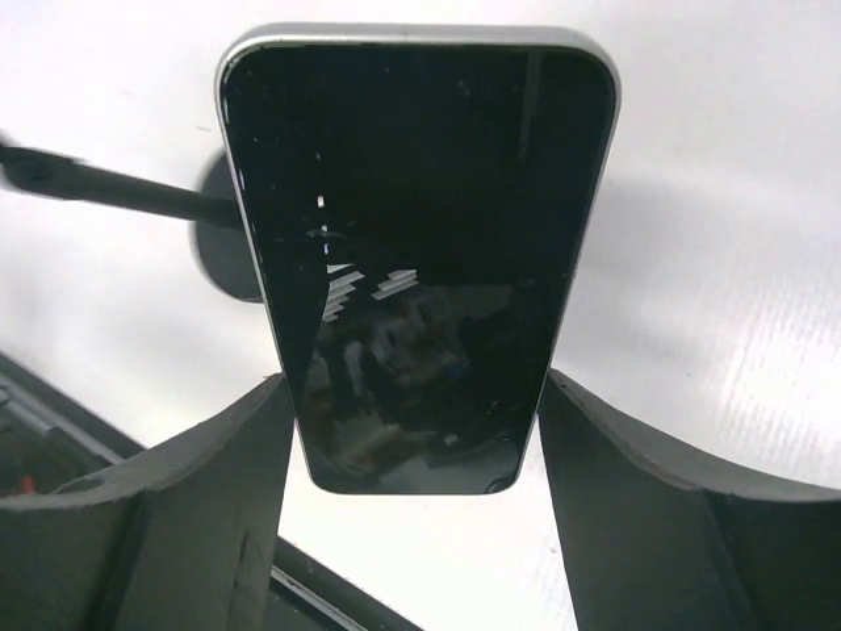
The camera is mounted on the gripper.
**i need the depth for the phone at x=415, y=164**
10 centimeters

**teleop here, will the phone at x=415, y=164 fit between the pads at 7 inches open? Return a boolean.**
true

